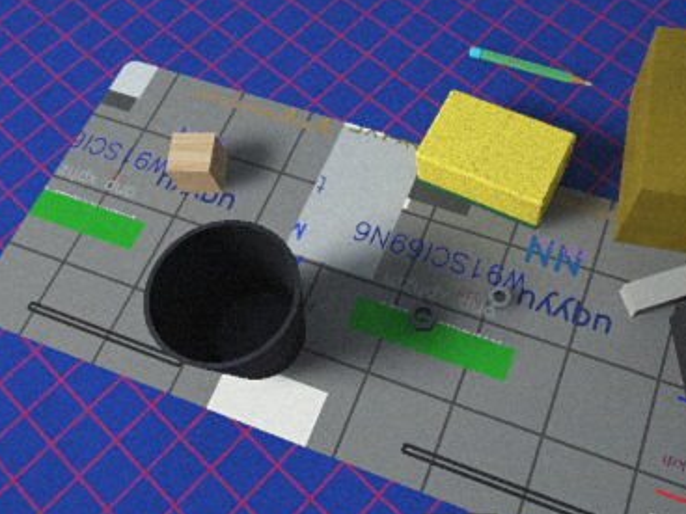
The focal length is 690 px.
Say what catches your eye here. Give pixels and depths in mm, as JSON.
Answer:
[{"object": "nut", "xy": [424, 324], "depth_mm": 419}, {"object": "cup", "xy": [228, 300], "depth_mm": 444}, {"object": "sponge", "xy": [494, 159], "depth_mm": 426}, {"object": "block", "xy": [660, 289], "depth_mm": 400}]

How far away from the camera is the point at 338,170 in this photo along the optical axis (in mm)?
482

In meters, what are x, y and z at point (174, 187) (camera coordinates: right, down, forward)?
(-0.116, -0.048, 0.496)

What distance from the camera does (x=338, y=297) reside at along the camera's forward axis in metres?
0.444

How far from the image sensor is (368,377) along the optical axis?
1.380 feet

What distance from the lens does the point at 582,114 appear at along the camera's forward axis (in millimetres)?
472

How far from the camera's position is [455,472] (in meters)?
0.390

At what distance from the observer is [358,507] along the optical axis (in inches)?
15.41

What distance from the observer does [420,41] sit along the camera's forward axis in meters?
0.518

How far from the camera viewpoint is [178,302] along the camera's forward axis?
1.324 feet

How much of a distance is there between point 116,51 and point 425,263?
0.984 ft

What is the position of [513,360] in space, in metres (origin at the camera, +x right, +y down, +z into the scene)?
(0.104, 0.063, 0.411)
